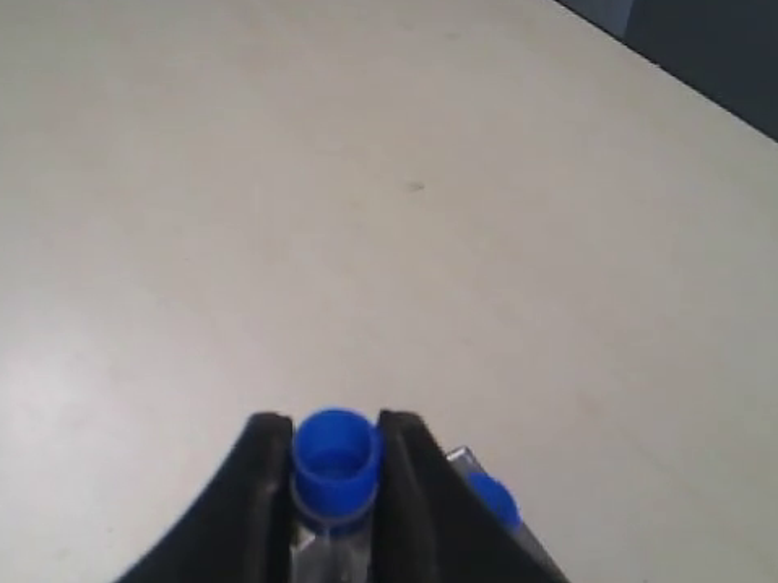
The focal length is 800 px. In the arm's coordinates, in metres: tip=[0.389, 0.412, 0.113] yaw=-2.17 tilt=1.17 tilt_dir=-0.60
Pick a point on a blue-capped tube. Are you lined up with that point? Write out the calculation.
Blue-capped tube: pixel (337, 462)
Going straight down, the gripper lands at: (335, 469)
Offset right in the image ~ 0.000 m
Offset up in the image ~ -0.006 m
Image right, in the arm's axes = (cos(yaw), sin(yaw)) = (cos(-2.17), sin(-2.17)) = (-0.564, -0.826)
Image up, in the arm's axes = (-sin(yaw), cos(yaw)) = (0.826, -0.564)
Move = offset right * image right + offset up * image up = 0.000 * (-0.564, -0.826) + (-0.006) * (0.826, -0.564) = (-0.005, 0.003) m
Goal = tip + move = (0.389, 0.412) + (-0.005, 0.003) = (0.384, 0.415) m
Length of the move = sqrt((-0.005)**2 + 0.003**2) = 0.006 m
Lined up (within 0.02 m)? 0.006 < 0.02, so yes
